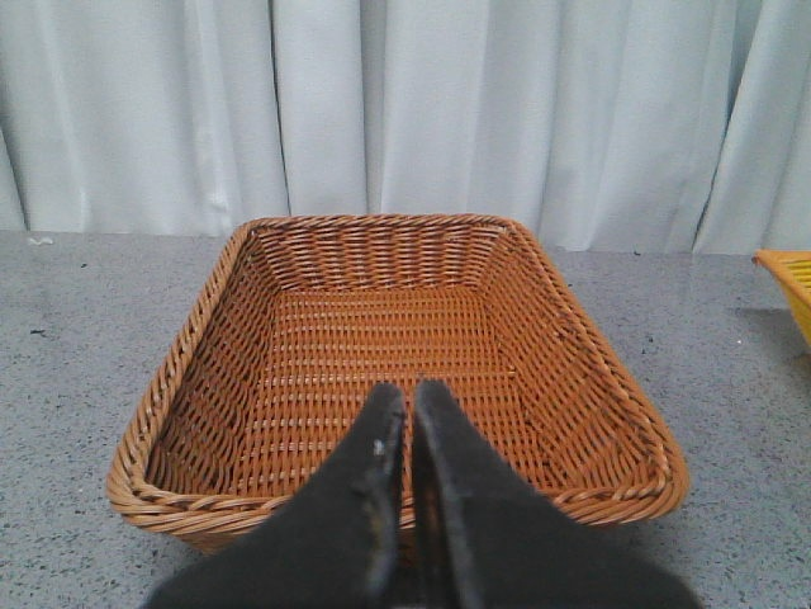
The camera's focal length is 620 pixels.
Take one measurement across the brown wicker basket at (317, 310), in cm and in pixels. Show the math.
Physical size ≈ 24.1 cm
Opposite edges: (146, 391), (617, 358)
Size in the image = √((617 - 146)² + (391 - 358)²) = 472 px
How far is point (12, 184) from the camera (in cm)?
64.8
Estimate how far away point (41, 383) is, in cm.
41.5
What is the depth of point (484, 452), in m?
0.083
